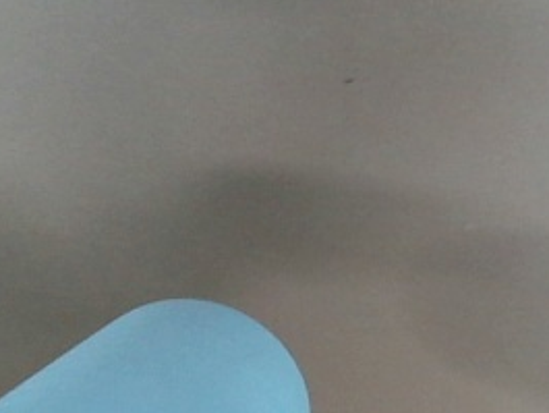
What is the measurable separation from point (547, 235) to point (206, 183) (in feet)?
0.401

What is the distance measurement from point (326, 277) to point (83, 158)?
101mm

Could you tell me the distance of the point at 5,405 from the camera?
14.3cm

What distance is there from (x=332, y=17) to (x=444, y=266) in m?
0.094

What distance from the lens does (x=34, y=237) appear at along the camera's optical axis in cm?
32.7

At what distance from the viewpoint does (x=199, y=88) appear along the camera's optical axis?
0.928ft

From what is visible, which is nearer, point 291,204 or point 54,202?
point 291,204

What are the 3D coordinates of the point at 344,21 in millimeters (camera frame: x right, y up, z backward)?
(23, 60, -259)

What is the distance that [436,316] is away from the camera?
0.287 metres

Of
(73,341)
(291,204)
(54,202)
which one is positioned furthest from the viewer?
(73,341)

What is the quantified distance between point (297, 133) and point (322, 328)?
7.6cm

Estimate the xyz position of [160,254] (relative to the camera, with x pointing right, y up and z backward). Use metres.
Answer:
(-0.043, -0.018, -0.312)

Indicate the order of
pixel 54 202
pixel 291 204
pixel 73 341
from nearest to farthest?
pixel 291 204 < pixel 54 202 < pixel 73 341

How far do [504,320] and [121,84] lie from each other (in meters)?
0.160

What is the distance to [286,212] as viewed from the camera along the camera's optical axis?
290 mm

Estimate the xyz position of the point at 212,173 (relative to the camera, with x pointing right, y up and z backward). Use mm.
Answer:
(-22, 12, -293)

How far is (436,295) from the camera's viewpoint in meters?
0.284

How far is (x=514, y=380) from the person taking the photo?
0.287 metres

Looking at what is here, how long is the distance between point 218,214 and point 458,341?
100 millimetres

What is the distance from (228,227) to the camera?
0.981ft

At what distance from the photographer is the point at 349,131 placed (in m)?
0.272

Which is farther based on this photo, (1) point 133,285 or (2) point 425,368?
(1) point 133,285
